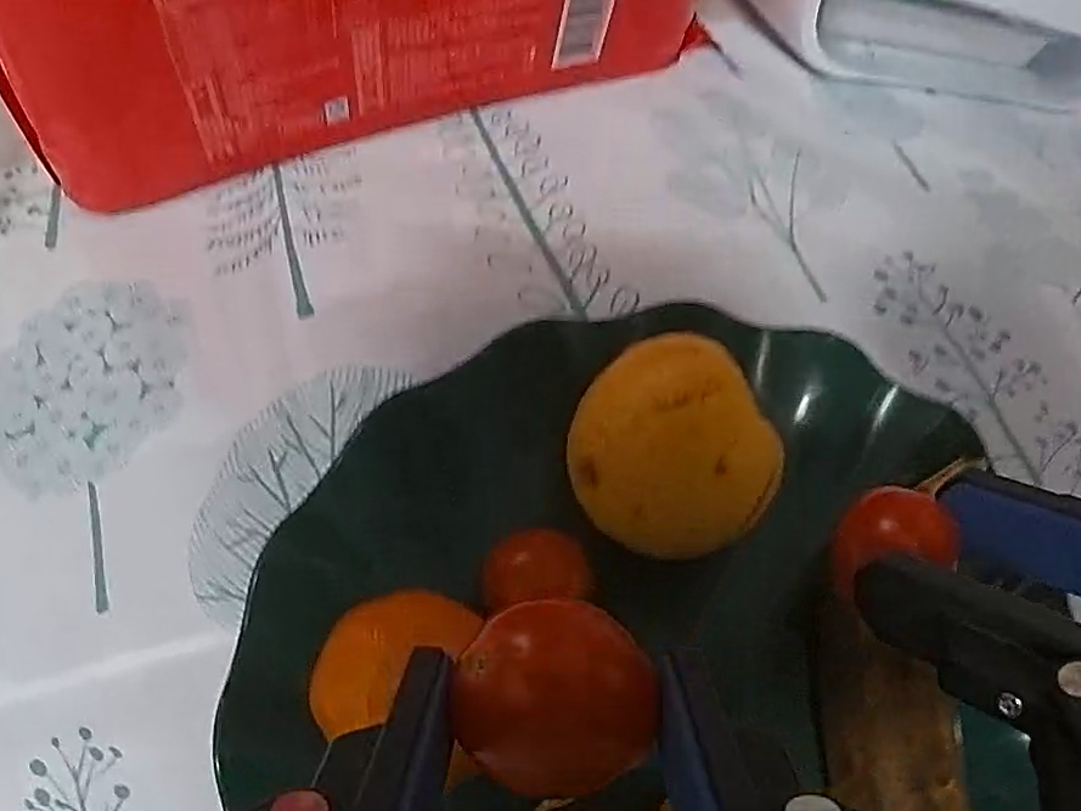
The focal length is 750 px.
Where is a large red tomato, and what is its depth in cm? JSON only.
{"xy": [556, 694], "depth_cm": 11.2}
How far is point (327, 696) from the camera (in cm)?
15.4
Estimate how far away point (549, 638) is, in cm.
11.5
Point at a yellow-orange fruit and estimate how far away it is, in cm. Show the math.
Location: (674, 448)
Opposite edges: (616, 357), (723, 548)
Span in pixels = √((723 − 616)² + (548 − 357)²) = 219 px
Actual span ≈ 5.3 cm
Depth = focal length × actual span ÷ span in pixels = 750 × 5.3 ÷ 219 = 18.2 cm
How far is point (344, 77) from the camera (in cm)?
23.6
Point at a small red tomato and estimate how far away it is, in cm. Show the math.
Location: (540, 567)
Opposite edges: (482, 575), (588, 560)
Span in pixels = √((588 − 482)² + (575 − 560)²) = 107 px
Actual span ≈ 2.6 cm
Depth = focal length × actual span ÷ span in pixels = 750 × 2.6 ÷ 107 = 18.2 cm
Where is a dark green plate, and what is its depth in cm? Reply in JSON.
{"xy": [367, 512], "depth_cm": 18.8}
